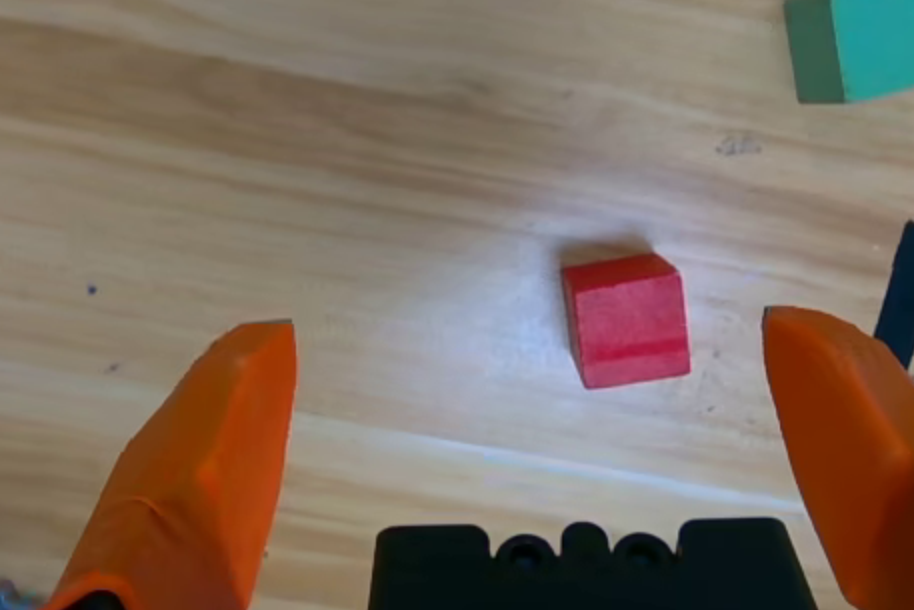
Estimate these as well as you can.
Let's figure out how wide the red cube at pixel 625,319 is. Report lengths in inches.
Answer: 1.7 in.
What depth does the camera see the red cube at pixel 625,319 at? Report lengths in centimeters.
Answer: 28.7 cm.
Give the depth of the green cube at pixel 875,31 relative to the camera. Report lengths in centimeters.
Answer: 26.5 cm.
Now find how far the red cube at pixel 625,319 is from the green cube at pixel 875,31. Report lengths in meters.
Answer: 0.130 m.
